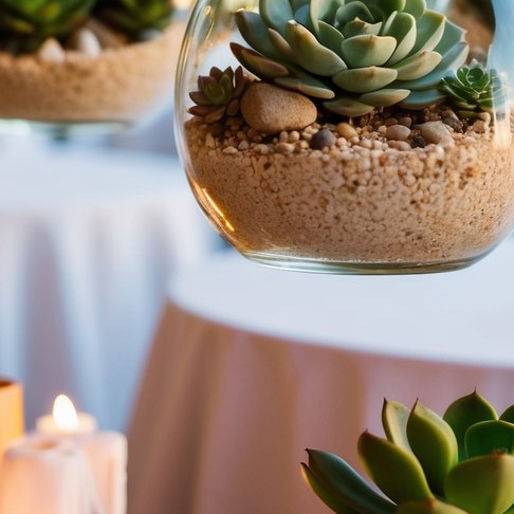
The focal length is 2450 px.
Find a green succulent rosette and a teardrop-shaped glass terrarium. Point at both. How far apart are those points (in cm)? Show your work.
Green succulent rosette: pixel (350, 39), depth ≈ 78.9 cm
Teardrop-shaped glass terrarium: pixel (366, 41), depth ≈ 78.7 cm
Offset across the image ≈ 0.5 cm
Depth offset = 78.9 - 78.7 = 0.2 cm
Straight-line distance = √(offset across the image² + depth offset²) = √(0.5² + 0.2²) = 0.5 cm
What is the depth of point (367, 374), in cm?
114.4
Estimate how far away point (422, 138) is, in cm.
80.9
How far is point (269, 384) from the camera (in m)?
1.190
